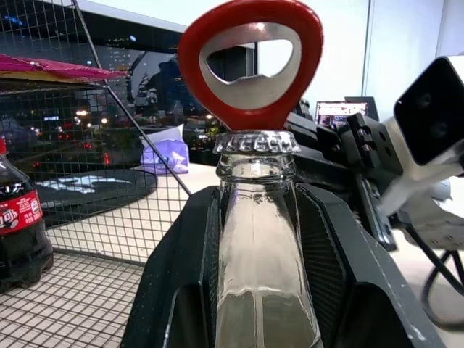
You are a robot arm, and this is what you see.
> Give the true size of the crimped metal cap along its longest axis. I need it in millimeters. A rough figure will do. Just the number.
24
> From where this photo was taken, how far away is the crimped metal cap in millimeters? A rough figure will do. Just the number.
80
